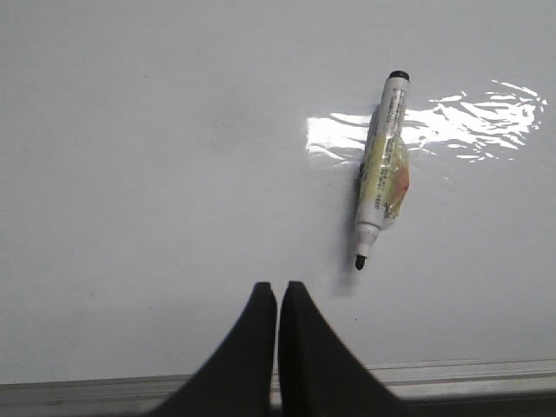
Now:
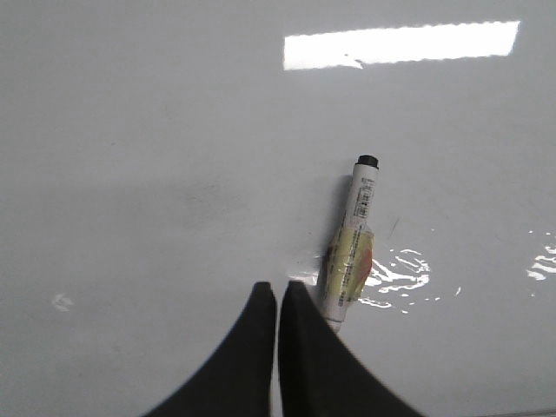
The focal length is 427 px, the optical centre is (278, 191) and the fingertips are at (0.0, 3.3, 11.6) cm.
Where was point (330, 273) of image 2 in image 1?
[364, 180]
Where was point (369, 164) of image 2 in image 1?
[400, 77]
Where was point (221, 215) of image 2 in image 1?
[248, 139]
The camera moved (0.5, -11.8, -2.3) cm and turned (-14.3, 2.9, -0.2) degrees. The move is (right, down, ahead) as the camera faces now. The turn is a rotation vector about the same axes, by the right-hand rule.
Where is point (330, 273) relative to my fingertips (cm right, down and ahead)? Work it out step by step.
In image 1: (364, 180)
Lens distortion: small
Without the rotation = (364, 180) rotated by (14.3, -2.9, 0.2) degrees = (345, 71)
Disparity in y = 71 - 273 = -202 px
Pixels from centre = 71 - 191 = -120 px
Depth = (focal length * move down - pixels from centre * move ahead) / disparity = (427 * (-11.8) - (-120) * (-2.3)) / (-202) = (-5038.6 - 276) / (-202) = -5314.6 / (-202) = 26.3 cm
Right of the camera = (x - centre x) * depth / focal length = (330 - 278) * 26.3 / 427 = 3.2 cm
Down from the camera = (y - centre y) * depth / focal length = (273 - 191) * 26.3 / 427 = 5.1 cm
Offset = (right, down, depth) - fingertips = (3.2, 5.1, 26.3) - (0.0, 3.3, 11.6) = (3.2, 1.8, 14.7) cm
If I closed now, would that point be between the fingertips? no
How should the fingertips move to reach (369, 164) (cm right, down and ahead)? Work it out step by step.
In image 1: (400, 77)
Lens distortion: small
Without the rotation = (400, 77) rotated by (14.3, -2.9, 0.2) degrees = (389, -45)
Disparity in y = -45 - 164 = -209 px
Pixels from centre = -45 - 191 = -236 px
Depth = (focal length * move down - pixels from centre * move ahead) / disparity = (427 * (-11.8) - (-236) * (-2.3)) / (-209) = (-5038.6 - 542.8) / (-209) = -5581.4 / (-209) = 26.7 cm
Right of the camera = (x - centre x) * depth / focal length = (369 - 278) * 26.7 / 427 = 5.7 cm
Down from the camera = (y - centre y) * depth / focal length = (164 - 191) * 26.7 / 427 = -1.7 cm
Offset = (right, down, depth) - fingertips = (5.7, -1.7, 26.7) - (0.0, 3.3, 11.6) = (5.7, -5.0, 15.1) cm
If I closed now, would that point be between the fingertips? no
